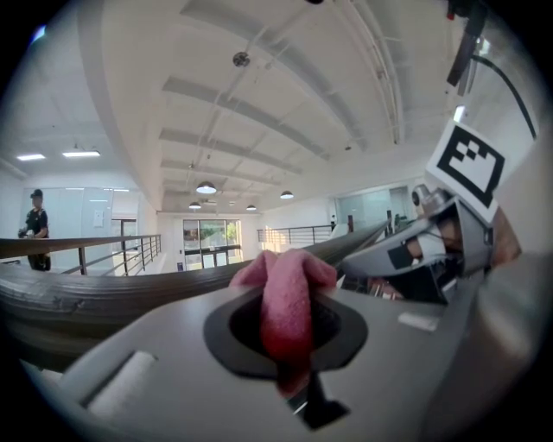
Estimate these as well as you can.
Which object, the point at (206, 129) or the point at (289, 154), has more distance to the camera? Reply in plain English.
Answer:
The farther one is the point at (289, 154).
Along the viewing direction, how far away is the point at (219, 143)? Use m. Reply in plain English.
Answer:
The point at (219, 143) sits about 3.52 m away.
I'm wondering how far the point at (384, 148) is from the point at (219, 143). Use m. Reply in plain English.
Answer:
Best guess: 5.67 m.
